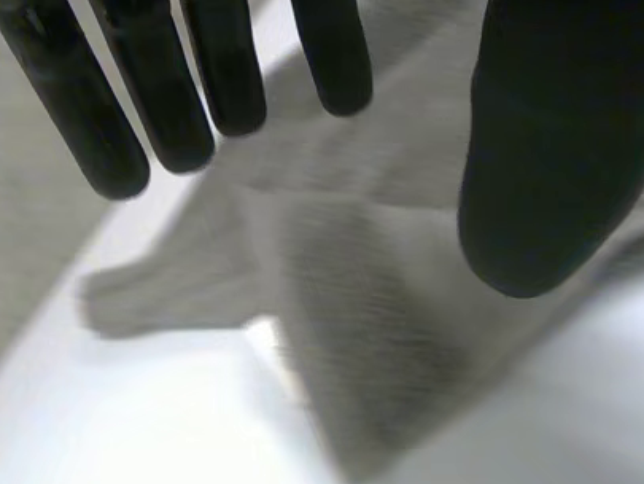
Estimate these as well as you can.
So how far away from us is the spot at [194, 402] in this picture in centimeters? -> 37cm
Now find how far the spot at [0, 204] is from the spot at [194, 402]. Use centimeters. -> 39cm
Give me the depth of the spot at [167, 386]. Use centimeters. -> 40cm
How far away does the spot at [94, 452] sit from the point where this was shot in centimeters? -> 41cm
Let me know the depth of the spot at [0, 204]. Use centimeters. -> 63cm
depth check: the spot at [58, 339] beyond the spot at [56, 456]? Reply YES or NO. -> YES
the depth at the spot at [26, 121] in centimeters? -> 63cm
